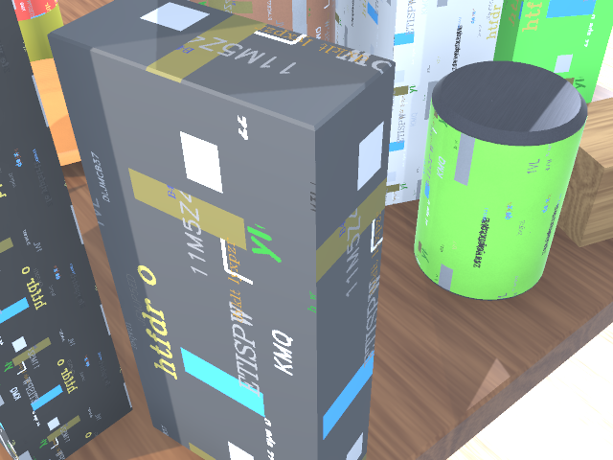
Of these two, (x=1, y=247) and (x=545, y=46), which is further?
(x=545, y=46)

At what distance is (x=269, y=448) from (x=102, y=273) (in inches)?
7.13

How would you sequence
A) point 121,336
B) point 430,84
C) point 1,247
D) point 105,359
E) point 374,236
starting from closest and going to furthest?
point 374,236, point 1,247, point 105,359, point 121,336, point 430,84

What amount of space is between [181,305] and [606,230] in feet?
0.92

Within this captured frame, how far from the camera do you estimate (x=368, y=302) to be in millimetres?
245

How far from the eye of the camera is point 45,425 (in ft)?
1.00

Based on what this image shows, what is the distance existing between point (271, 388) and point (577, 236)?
0.25 metres

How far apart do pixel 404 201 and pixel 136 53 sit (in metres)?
0.29

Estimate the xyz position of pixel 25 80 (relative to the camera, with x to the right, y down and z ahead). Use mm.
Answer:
(-88, -47, 225)

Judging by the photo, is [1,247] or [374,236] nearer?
[374,236]

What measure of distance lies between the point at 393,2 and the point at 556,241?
17.3cm

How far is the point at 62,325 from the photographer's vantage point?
285 millimetres

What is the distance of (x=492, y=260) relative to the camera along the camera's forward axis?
14.56 inches

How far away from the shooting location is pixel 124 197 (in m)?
0.23

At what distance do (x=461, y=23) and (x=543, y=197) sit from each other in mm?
107

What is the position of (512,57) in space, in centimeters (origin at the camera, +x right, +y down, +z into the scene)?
(11.8, -9.9, 41.1)

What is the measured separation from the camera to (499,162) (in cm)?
33.1

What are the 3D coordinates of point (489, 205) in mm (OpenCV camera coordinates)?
(89, -12, 348)

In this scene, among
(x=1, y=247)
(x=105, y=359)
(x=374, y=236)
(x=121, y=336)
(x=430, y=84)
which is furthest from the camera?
(x=430, y=84)

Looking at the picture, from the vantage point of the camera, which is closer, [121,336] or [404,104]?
[121,336]

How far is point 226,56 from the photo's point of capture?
0.19 meters

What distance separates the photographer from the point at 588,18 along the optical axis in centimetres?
40.2

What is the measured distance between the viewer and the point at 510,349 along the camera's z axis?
0.37 metres
